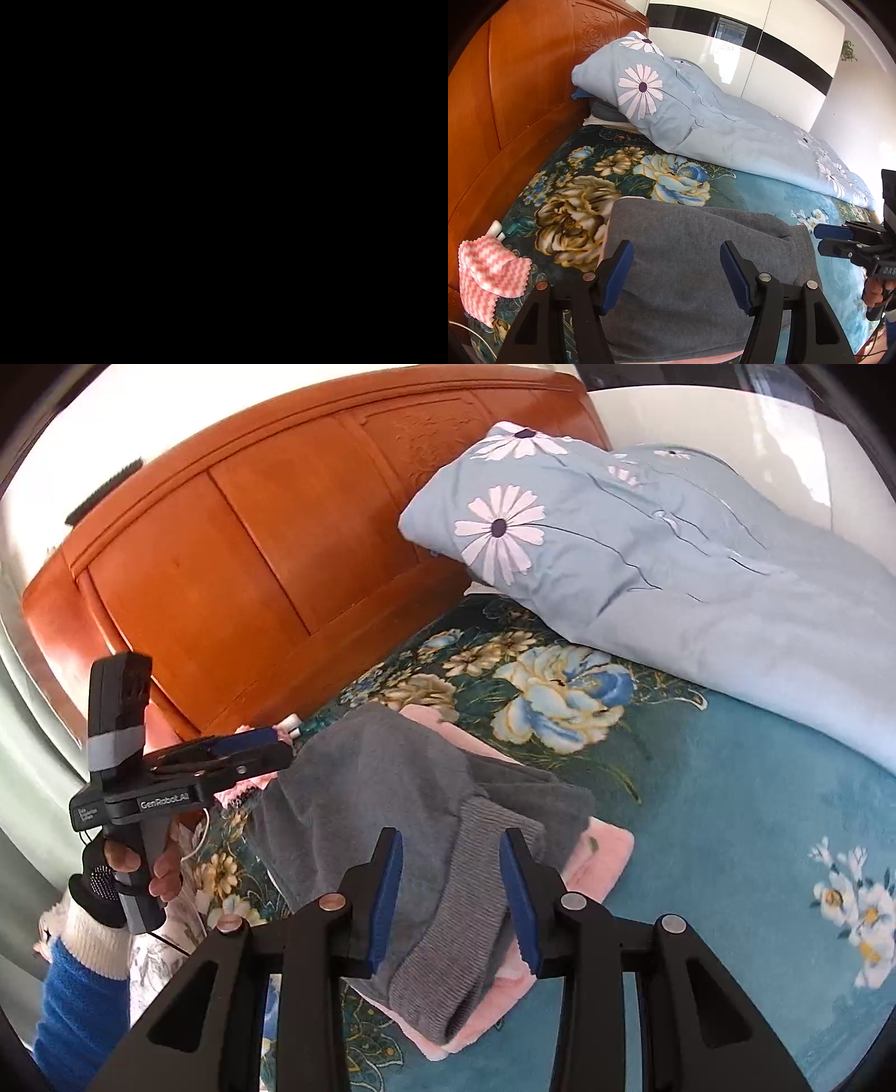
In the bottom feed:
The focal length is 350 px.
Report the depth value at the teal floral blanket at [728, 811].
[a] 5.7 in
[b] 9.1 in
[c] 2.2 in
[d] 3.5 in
[b]
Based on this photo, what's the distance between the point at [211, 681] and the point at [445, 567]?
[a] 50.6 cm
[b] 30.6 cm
[a]
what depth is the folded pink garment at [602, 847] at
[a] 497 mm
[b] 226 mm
[b]
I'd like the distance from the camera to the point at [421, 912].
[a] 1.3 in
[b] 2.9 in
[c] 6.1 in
[c]
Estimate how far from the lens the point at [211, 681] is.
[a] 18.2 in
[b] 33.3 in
[a]
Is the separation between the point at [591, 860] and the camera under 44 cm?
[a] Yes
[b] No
[a]
